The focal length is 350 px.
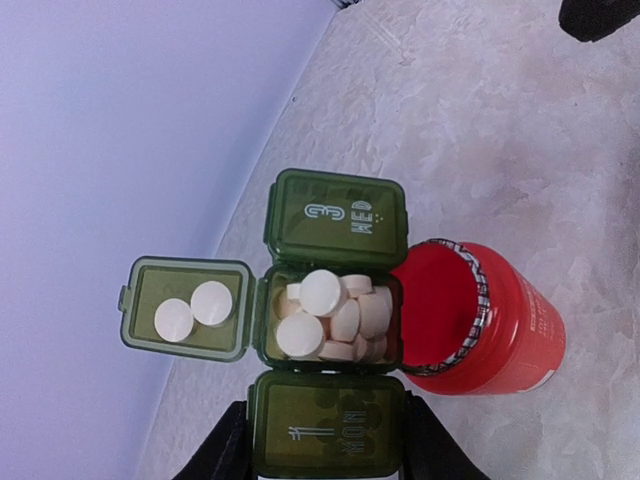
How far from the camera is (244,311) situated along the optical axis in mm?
94

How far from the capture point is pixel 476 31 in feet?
0.866

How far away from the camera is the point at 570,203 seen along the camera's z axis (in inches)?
6.46

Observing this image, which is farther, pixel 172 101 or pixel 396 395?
pixel 172 101

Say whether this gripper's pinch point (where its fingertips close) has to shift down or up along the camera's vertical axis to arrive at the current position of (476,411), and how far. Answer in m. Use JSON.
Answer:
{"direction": "down", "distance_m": 0.043}

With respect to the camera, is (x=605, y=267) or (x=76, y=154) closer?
(x=605, y=267)

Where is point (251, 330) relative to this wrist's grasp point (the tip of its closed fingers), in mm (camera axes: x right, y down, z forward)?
(-21, -26, 0)

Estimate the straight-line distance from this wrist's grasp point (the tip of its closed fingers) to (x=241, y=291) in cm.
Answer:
4.3

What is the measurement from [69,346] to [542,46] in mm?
673

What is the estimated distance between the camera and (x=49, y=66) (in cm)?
34.1

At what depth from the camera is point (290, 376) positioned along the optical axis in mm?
85

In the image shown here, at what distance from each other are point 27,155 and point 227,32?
13.72 inches

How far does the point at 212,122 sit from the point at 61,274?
0.319 metres

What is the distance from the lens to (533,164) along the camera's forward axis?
19.0 cm

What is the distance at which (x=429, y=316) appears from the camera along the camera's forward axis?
10.0cm

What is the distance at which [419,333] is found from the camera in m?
0.100

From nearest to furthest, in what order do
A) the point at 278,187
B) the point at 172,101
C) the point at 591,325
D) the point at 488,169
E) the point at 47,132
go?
1. the point at 278,187
2. the point at 591,325
3. the point at 488,169
4. the point at 47,132
5. the point at 172,101

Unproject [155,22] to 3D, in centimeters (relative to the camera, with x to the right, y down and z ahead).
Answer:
(-24.2, -31.9, 40.9)

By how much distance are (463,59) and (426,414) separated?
0.293 meters

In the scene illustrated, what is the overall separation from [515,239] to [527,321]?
106 mm

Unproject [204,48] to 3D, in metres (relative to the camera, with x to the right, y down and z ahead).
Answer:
(-0.176, -0.290, 0.461)

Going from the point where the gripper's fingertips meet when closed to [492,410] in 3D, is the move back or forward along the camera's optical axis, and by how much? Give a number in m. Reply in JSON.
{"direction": "forward", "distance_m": 0.064}

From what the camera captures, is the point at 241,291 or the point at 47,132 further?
the point at 47,132

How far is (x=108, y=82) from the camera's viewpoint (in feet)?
1.300

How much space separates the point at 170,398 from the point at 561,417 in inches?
19.68

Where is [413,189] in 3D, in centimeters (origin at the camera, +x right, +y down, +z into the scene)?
(7.0, -3.9, 26.1)

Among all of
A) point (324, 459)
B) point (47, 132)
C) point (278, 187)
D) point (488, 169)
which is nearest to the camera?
point (324, 459)
